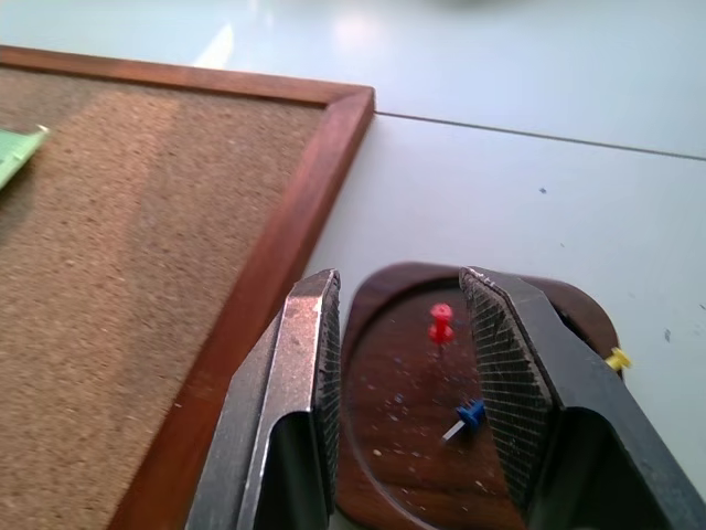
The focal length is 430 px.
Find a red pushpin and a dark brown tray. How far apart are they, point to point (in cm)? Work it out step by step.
Red pushpin: pixel (439, 331), depth ≈ 14.8 cm
Dark brown tray: pixel (403, 479), depth ≈ 12.6 cm
Offset in the image plane ≈ 4.3 cm
Depth offset = 14.8 − 12.6 = 2.2 cm
Total distance = √(offset in the image plane² + depth offset²) = √(4.3² + 2.2²) = 4.8 cm
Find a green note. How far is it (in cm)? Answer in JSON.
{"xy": [18, 146], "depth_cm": 22.4}
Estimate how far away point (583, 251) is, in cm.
17.1
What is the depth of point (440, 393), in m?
0.14
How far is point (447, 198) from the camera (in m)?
0.19
